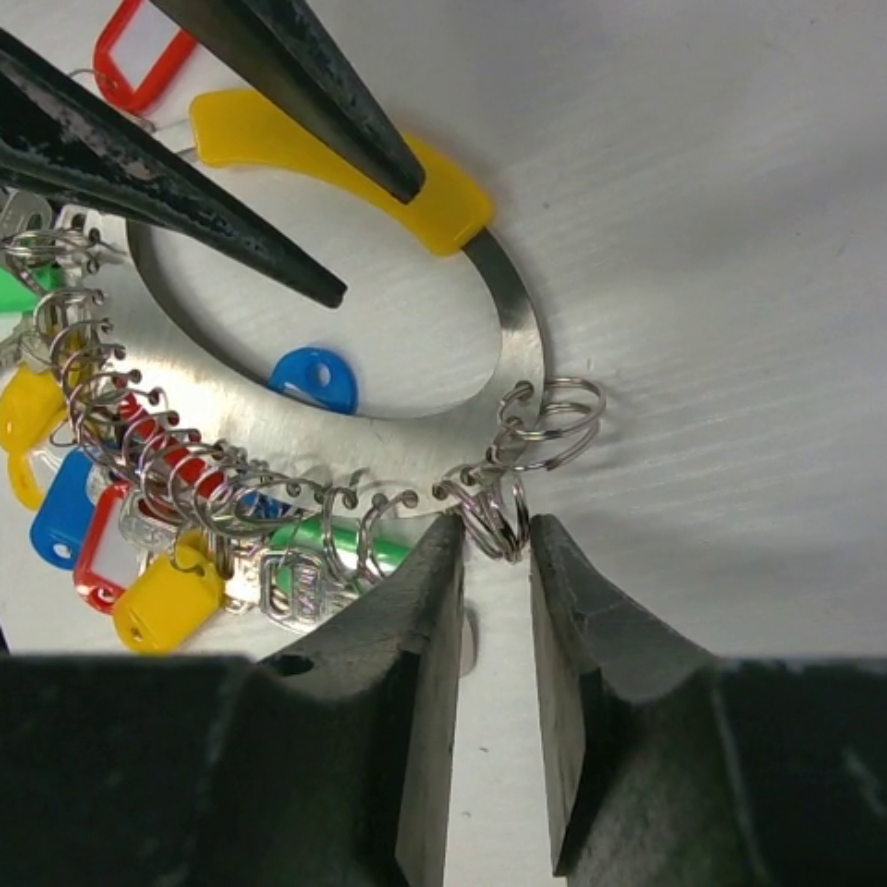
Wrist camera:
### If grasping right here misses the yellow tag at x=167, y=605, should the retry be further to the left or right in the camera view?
left

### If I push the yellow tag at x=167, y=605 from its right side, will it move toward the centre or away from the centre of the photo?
away from the centre

